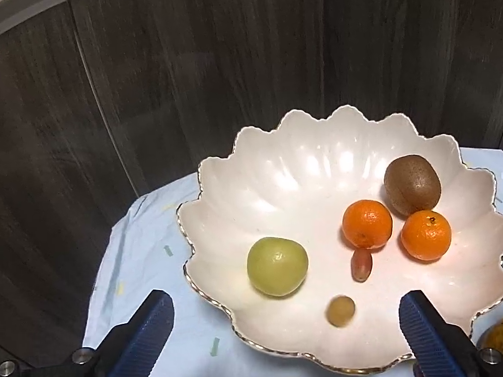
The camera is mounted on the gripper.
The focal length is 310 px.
Q: Hooking the kiwi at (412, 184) and towing it leftward across the picture would take it which way, away from the centre or toward the centre?
A: Toward the centre
Q: If this photo were mirrored left-to-right, would the kiwi then appear to the left of the green fruit at (277, 265)?
A: Yes
Q: Reading the photo as a north-up map, which of the green fruit at (277, 265) or the kiwi would you reach first when walking in from its southern edge?
A: The green fruit
